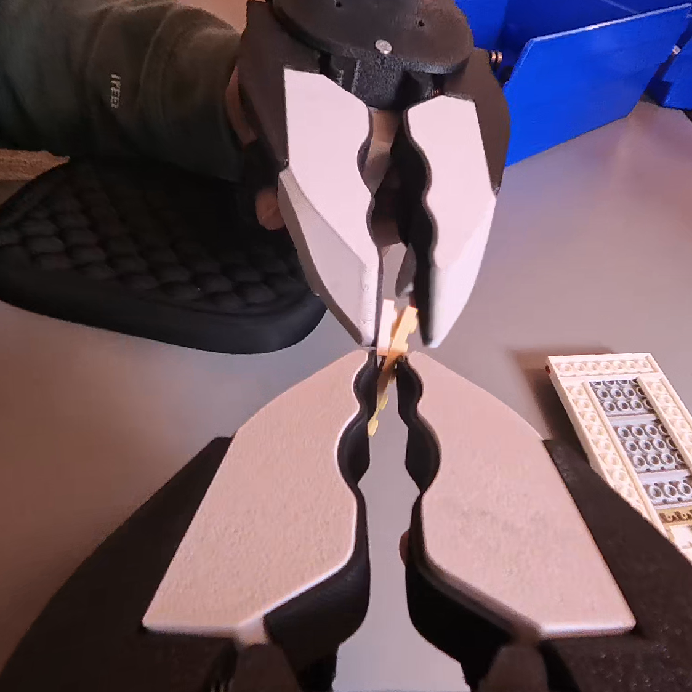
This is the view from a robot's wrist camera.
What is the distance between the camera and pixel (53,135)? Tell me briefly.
About 325 millimeters from the camera.

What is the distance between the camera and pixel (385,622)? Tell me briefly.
About 176 millimeters from the camera.

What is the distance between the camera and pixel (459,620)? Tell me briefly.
About 65 millimeters from the camera.

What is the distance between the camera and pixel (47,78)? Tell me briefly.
About 307 millimeters from the camera.

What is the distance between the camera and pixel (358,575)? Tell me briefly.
About 69 millimeters from the camera.

